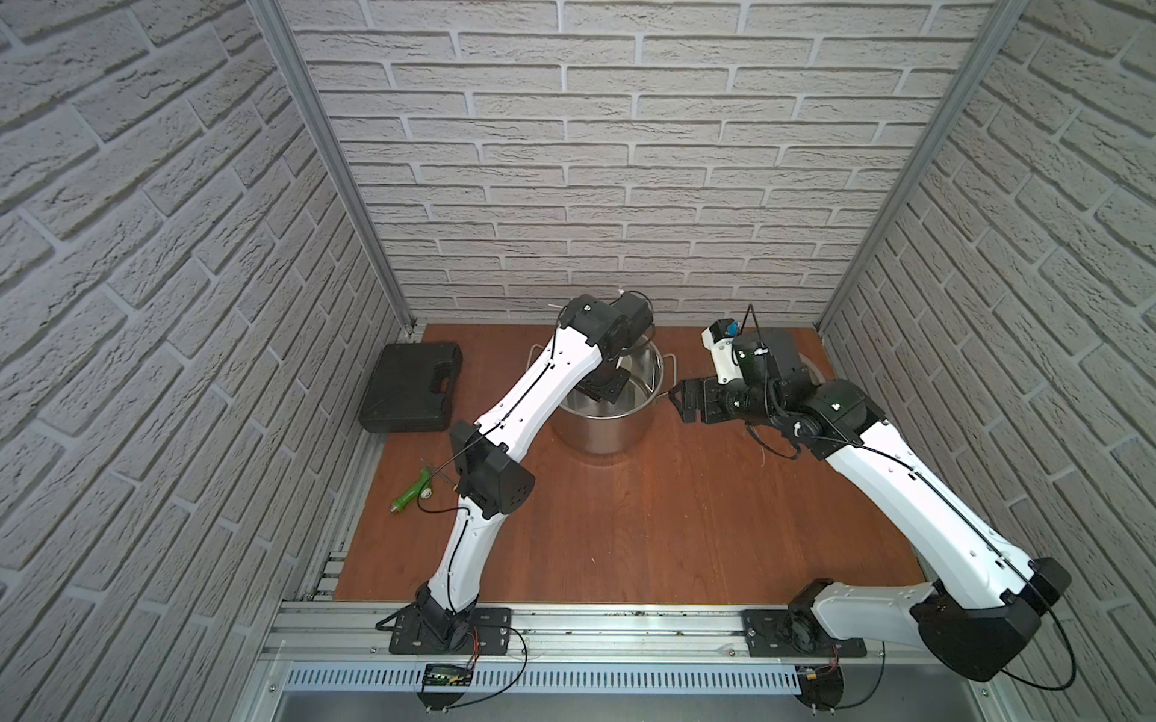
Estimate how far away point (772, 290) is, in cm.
118.7
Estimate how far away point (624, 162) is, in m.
0.918
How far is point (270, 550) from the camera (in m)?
0.747
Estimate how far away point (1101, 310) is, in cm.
57.6
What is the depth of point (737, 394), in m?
0.593
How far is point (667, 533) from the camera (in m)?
0.868
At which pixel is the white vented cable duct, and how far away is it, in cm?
(296, 679), 71.1 cm
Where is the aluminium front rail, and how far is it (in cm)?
(542, 634), 77.0 cm
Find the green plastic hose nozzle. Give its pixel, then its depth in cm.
(415, 490), 89.6 cm
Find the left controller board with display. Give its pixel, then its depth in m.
(434, 673), 0.735 m
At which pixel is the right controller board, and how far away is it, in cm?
(822, 685), 71.1 cm
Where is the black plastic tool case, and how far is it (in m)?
(412, 385), 1.020 m
